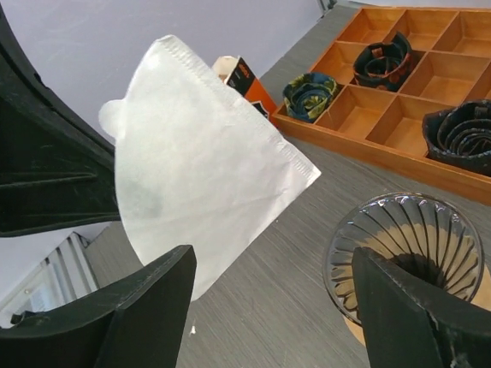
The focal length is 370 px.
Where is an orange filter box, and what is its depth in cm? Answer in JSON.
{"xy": [231, 68], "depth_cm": 53.8}
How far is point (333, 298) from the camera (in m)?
0.264
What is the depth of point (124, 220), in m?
0.182
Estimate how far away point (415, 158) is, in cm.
43.0
